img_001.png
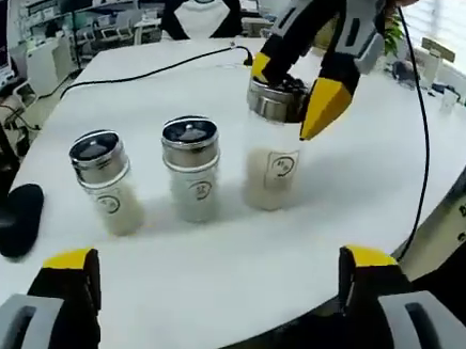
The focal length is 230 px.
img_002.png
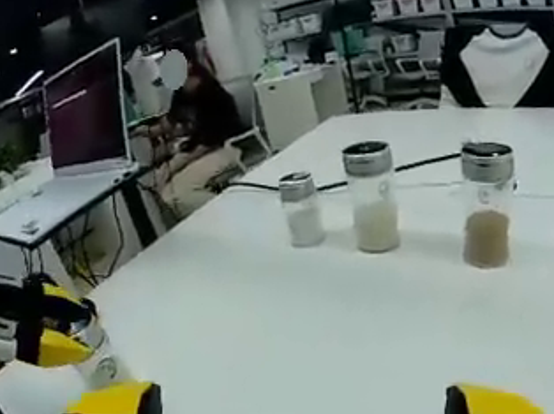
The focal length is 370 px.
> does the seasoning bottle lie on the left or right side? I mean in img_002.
right
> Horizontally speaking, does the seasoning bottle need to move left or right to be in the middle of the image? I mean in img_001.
right
